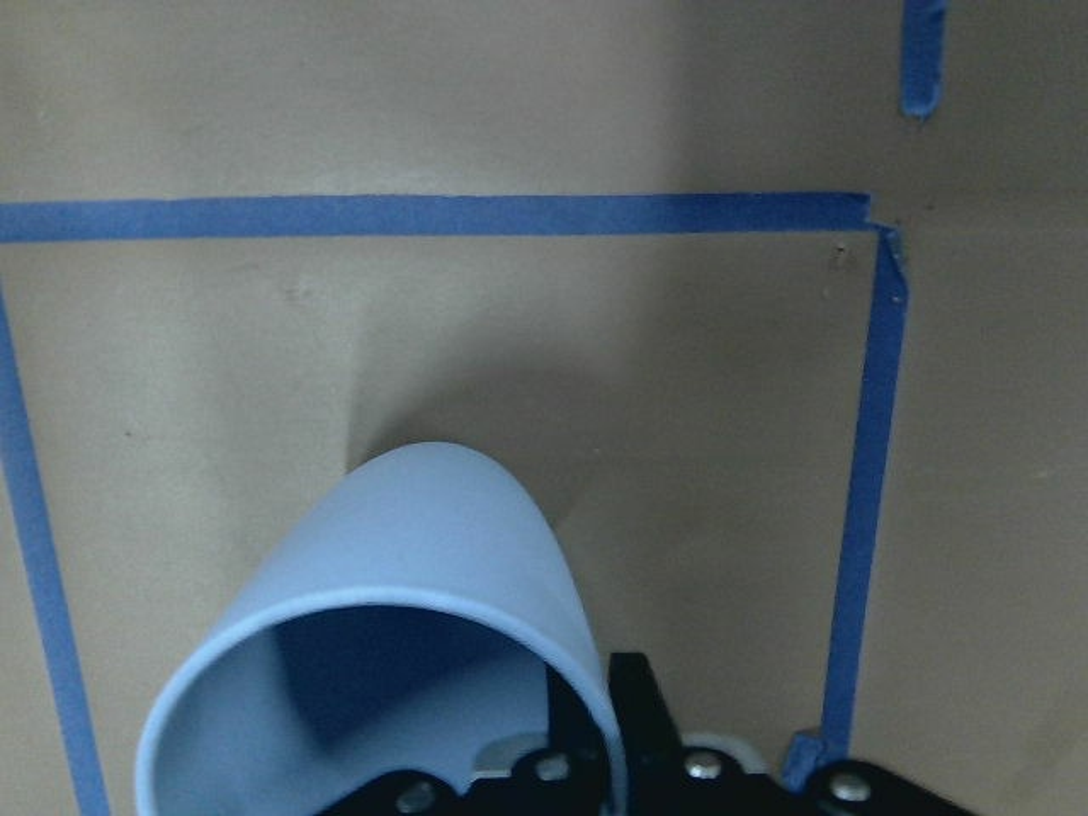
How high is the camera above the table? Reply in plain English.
It's 20.7 centimeters up.

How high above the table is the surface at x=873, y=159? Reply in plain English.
It's 0.0 centimeters up.

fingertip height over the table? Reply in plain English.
I'd estimate 7.2 centimeters.

